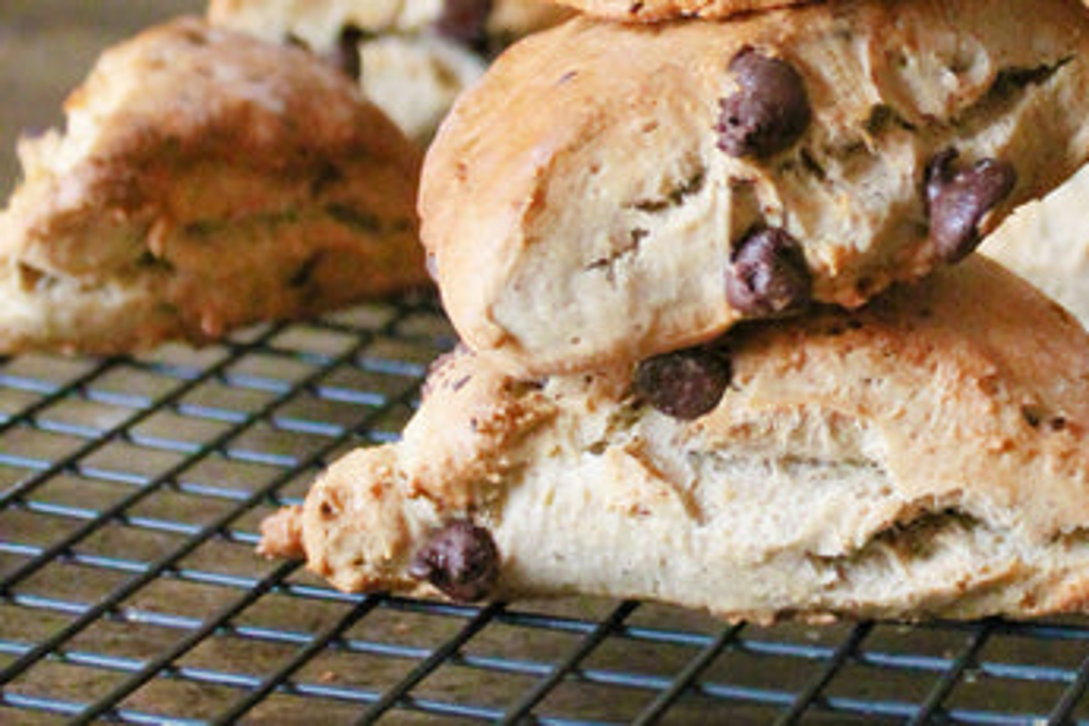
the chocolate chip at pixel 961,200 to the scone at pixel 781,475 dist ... 37 millimeters
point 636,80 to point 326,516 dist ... 58 millimeters
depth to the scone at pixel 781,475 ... 391 millimeters
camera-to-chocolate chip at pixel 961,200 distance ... 379 millimeters
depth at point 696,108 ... 377 millimeters
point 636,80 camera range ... 379 millimeters
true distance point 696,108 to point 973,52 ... 31 millimeters
